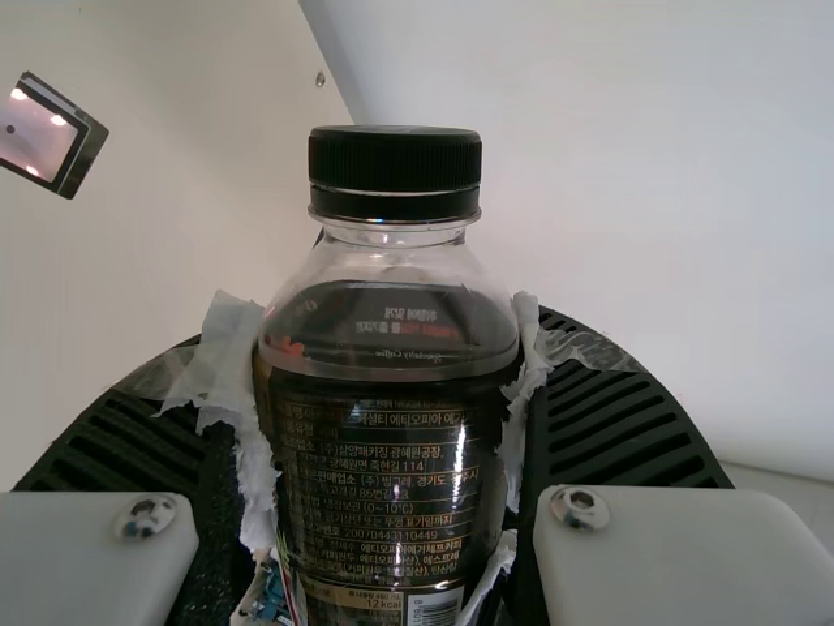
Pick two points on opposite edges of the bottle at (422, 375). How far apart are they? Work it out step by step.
Actual size ≈ 5.2 cm
Endpoints: (253, 375), (515, 375)
Apparent size = 515 − 253 = 262 px
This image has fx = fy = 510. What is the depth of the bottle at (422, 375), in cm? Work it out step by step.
Distance from the camera = focal length × actual size / apparent size = 510 × 5.2 / 262 = 10.1 cm
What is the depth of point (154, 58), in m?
0.328
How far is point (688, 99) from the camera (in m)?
0.471
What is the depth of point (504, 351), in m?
0.101
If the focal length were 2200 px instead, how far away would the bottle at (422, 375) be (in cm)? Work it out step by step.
Distance from the camera = focal length × actual size / apparent size = 2200 × 5.2 / 262 = 43.7 cm
